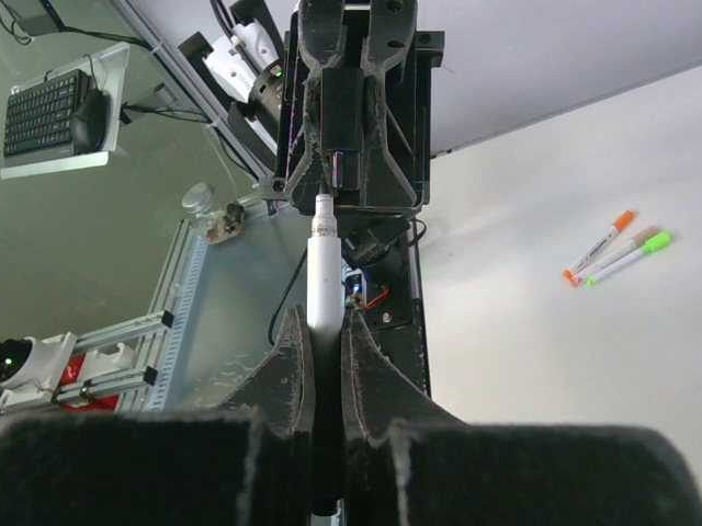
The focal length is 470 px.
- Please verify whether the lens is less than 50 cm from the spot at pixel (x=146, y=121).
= No.
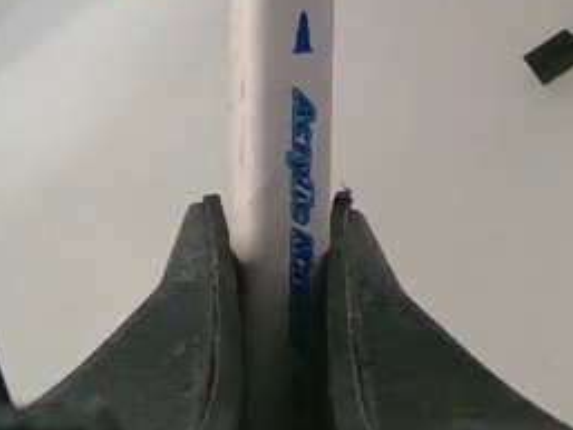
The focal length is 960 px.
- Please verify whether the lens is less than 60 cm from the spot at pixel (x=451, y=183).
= Yes.
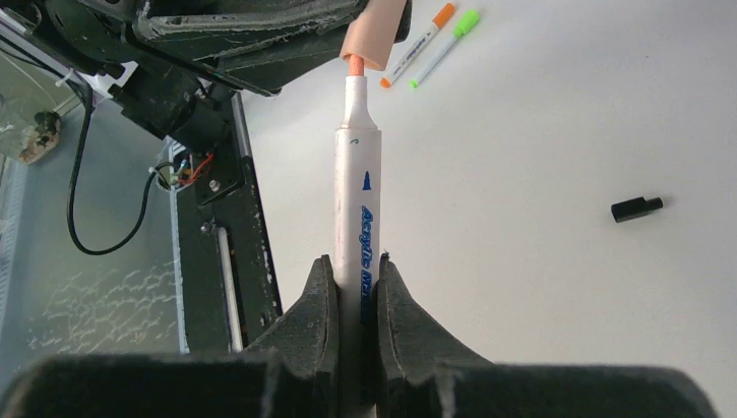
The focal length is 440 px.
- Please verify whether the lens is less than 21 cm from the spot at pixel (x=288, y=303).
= No.
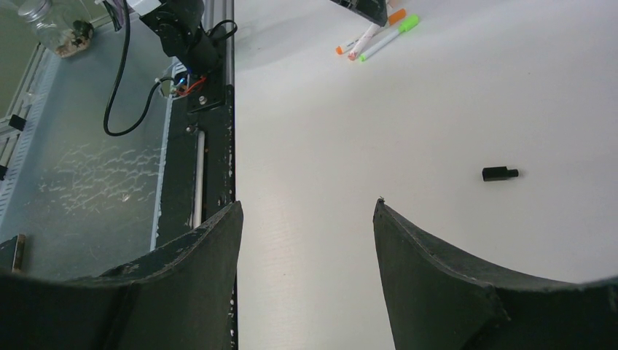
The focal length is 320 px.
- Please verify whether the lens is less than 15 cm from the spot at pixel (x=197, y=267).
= Yes.
